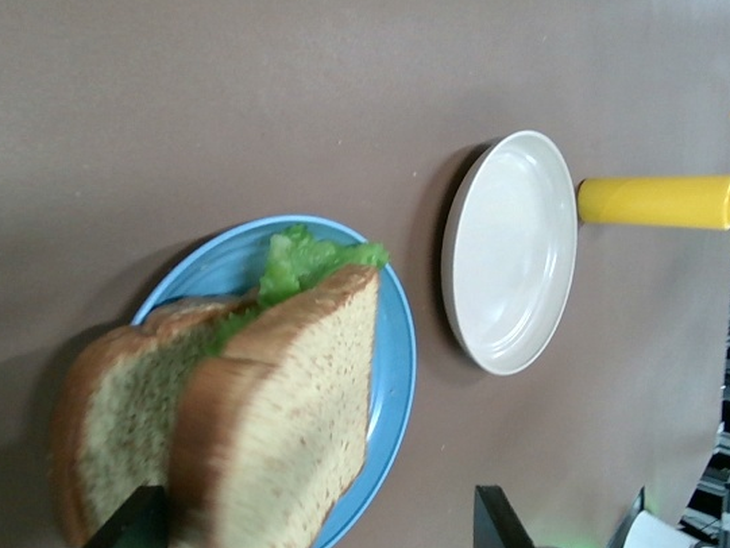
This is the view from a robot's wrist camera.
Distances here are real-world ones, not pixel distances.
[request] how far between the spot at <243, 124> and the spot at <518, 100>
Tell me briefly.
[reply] Roughly 28.6 cm.
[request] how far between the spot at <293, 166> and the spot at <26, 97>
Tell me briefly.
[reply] Roughly 13.3 cm.
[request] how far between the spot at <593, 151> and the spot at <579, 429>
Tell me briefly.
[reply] Roughly 34.3 cm.
